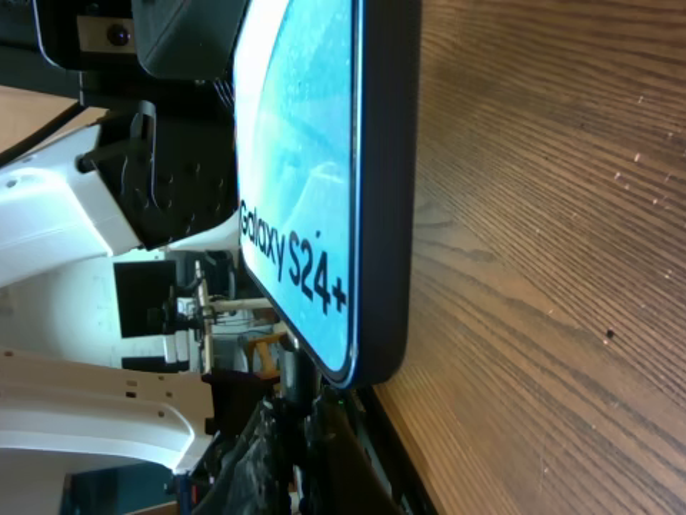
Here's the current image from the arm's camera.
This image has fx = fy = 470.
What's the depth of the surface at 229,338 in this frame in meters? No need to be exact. 2.55
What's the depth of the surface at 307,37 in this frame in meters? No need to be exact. 0.06
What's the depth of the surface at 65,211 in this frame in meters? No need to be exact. 0.22
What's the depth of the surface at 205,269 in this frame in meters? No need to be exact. 2.90
